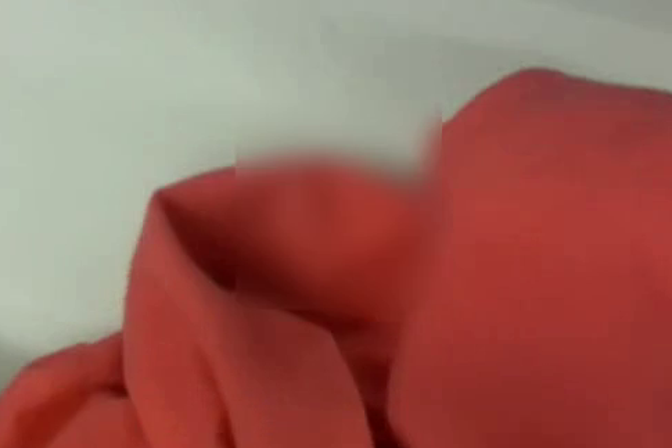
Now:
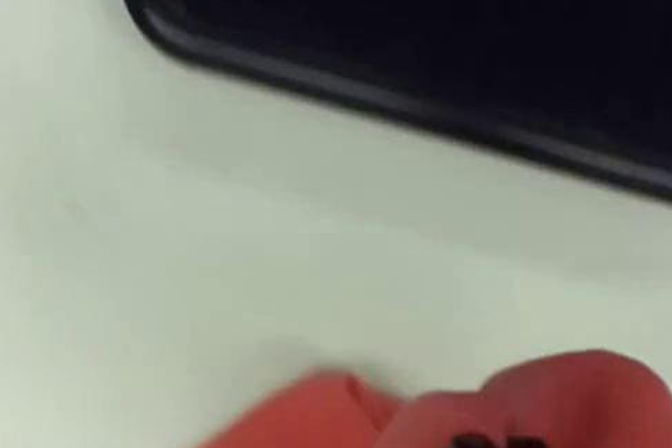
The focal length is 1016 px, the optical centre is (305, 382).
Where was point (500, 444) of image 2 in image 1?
on the gripper
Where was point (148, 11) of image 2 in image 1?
out of view
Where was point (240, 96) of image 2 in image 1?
out of view
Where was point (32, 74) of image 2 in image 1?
out of view
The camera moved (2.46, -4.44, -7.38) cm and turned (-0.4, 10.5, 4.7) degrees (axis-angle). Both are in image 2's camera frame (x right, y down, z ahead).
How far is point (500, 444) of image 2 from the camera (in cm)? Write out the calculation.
Same point in image 1: it moves with the camera, so can't triangulate
Depth ~ 16.3 cm
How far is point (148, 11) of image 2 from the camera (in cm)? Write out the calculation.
Same point in image 1: out of view, so can't triangulate
Depth ~ 35.4 cm
